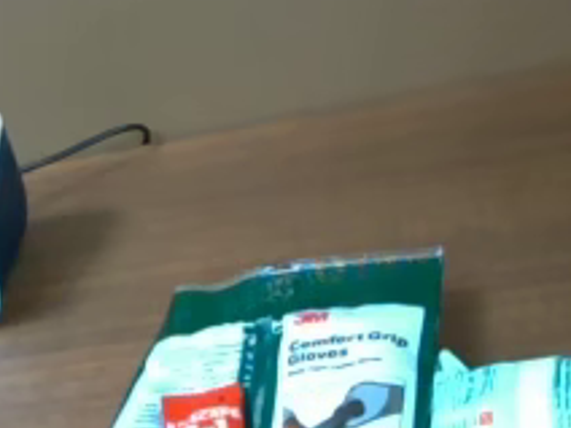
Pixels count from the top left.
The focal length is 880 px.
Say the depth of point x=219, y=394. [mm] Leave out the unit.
358

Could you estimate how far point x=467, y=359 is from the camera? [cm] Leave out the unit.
38.5

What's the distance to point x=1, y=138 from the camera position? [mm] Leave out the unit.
502

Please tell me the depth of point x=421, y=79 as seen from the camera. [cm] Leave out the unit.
62.8

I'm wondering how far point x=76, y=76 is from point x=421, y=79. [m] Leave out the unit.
0.248

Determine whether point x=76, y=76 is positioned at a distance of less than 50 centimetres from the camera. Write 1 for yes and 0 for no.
0

